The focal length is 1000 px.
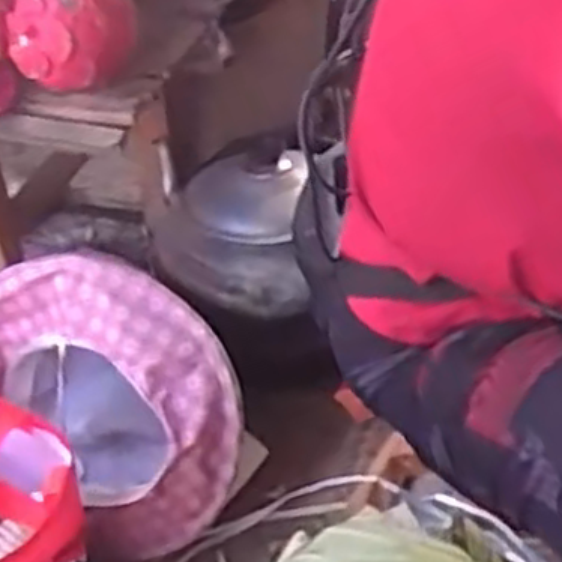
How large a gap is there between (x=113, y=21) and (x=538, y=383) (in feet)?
1.416

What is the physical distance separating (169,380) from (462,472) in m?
0.292

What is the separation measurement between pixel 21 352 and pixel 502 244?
0.526m

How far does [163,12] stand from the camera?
899 millimetres

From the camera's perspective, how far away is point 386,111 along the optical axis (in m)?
0.672

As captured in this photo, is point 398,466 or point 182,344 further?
point 398,466

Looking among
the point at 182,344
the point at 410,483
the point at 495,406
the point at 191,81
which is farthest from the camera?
the point at 191,81

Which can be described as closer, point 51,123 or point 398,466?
point 51,123

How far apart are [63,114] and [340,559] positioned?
41.2 cm

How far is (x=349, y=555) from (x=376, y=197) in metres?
0.288

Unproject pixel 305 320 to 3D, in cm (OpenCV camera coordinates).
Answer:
(2.6, 4.0, 102.5)

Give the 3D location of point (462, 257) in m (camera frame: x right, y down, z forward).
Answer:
(0.119, -0.016, 0.651)

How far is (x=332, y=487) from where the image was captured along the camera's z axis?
992 millimetres

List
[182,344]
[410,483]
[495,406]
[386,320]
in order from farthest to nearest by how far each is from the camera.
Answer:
1. [410,483]
2. [182,344]
3. [386,320]
4. [495,406]

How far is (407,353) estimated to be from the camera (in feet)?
2.381

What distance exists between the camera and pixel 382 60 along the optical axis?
2.165ft

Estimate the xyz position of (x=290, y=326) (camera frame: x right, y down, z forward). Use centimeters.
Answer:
(1.1, 4.6, 102.8)

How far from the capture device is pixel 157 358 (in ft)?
2.824

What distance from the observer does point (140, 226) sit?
134.2 centimetres

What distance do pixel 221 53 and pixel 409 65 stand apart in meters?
0.547

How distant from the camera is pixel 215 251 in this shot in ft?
3.415

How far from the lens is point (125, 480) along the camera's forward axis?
0.995 meters

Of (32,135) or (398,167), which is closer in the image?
(398,167)
